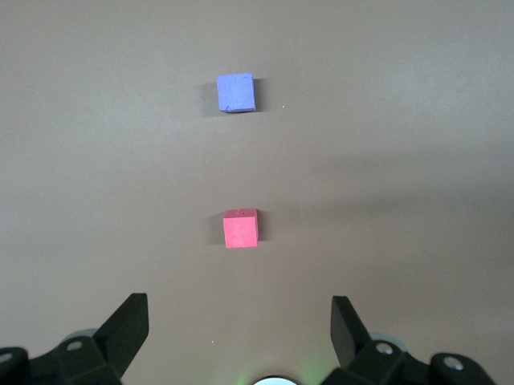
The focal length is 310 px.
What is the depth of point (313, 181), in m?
0.620
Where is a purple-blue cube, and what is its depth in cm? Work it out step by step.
Pixel: (236, 96)
Edges: (234, 74), (237, 112)
Size in the image = √((237 - 234)² + (112 - 74)²) = 38 px
Physical size ≈ 6.2 cm
Depth = focal length · physical size / size in the image = 310 · 6.2 / 38 = 50.6 cm
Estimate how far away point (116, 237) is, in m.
0.653
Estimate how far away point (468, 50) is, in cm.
56.4
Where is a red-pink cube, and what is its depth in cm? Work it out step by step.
Pixel: (239, 222)
Edges: (240, 209), (240, 247)
Size in the image = 247 - 209 = 38 px
Physical size ≈ 7.3 cm
Depth = focal length · physical size / size in the image = 310 · 7.3 / 38 = 59.6 cm
